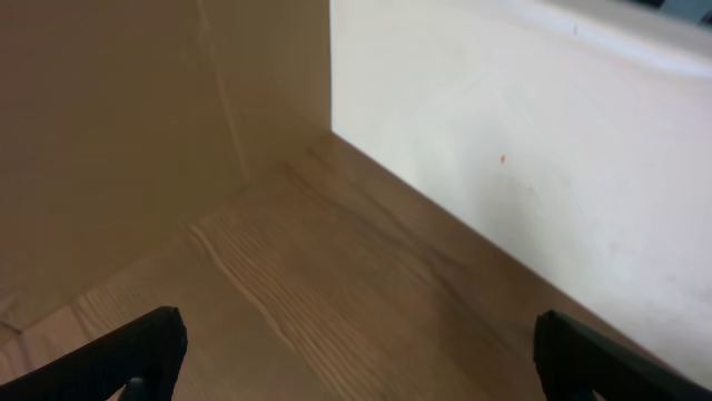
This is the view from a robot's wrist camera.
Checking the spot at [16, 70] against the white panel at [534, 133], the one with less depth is the spot at [16, 70].
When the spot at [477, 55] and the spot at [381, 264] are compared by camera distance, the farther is the spot at [381, 264].
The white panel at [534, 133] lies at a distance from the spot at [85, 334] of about 67.8 centimeters.
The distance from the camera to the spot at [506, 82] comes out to 45.8 centimeters.
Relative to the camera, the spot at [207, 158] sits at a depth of 58.0 centimeters.
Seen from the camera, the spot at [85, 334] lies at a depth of 50.6 centimeters.
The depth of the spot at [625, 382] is 6.3 centimeters.
